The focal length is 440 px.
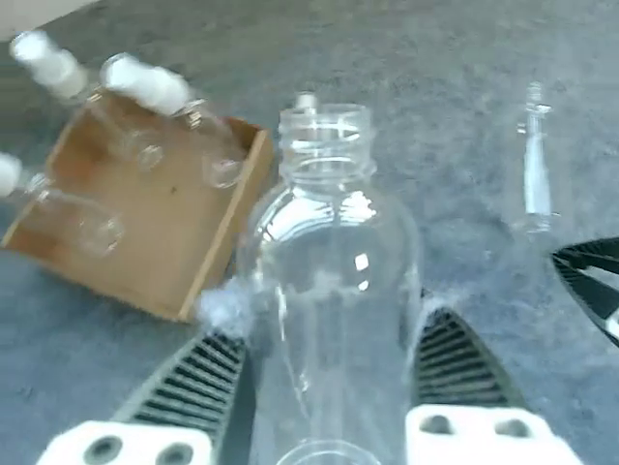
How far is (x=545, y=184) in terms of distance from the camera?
327 mm

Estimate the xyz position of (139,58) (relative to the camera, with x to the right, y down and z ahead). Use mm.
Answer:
(-155, -157, 399)

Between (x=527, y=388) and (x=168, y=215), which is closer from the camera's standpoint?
(x=527, y=388)

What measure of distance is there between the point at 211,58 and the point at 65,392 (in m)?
0.297

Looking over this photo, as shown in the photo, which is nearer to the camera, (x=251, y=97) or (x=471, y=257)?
(x=471, y=257)

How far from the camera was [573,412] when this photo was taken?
0.285 metres

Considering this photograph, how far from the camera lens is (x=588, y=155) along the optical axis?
0.328 m

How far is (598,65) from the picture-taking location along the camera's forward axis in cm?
34.6

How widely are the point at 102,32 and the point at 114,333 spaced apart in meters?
0.280

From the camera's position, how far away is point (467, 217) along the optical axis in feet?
1.073

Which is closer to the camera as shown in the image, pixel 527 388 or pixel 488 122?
pixel 527 388

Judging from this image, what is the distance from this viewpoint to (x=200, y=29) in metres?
0.399

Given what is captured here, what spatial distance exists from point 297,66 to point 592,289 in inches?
10.90

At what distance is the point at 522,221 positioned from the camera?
0.322 metres

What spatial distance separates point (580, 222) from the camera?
1.039ft

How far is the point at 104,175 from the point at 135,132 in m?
0.045

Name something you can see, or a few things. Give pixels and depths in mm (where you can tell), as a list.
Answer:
- open-necked clear bottle (329, 242)
- cardboard box (145, 242): 352 mm

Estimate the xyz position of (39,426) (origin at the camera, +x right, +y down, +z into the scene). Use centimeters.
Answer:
(-20.0, 14.4, 32.3)
